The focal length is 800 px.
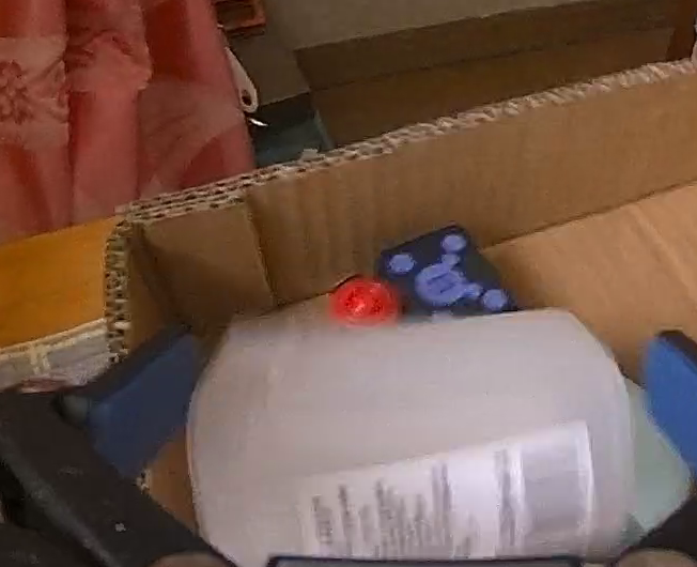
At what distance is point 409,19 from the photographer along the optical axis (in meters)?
1.052

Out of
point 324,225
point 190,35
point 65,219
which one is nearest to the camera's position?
point 324,225

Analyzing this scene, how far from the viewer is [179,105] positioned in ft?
2.297

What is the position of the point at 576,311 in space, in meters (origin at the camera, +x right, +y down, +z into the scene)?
(0.073, 0.010, 0.252)

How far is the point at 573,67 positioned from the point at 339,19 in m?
0.363

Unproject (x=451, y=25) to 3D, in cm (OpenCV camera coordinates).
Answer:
(14.3, -36.1, 107.1)

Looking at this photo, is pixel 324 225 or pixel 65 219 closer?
pixel 324 225

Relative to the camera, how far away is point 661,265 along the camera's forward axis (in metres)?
0.259

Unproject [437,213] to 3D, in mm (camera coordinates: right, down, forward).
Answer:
(28, -22, 245)

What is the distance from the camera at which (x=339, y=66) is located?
3.521 ft

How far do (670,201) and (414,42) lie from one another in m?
0.858

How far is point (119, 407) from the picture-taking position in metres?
0.114

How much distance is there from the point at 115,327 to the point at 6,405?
9.1 centimetres

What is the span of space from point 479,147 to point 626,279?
7.4 centimetres

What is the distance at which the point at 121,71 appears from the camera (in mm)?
592

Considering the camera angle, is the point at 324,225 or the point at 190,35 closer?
the point at 324,225

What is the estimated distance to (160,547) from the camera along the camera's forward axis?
0.070m

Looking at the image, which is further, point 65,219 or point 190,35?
point 190,35

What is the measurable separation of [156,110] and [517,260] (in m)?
0.510

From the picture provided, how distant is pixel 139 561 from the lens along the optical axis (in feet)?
0.224

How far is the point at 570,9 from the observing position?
109.1cm

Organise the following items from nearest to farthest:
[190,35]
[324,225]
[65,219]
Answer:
[324,225] < [65,219] < [190,35]

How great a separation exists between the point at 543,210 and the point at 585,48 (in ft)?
3.194
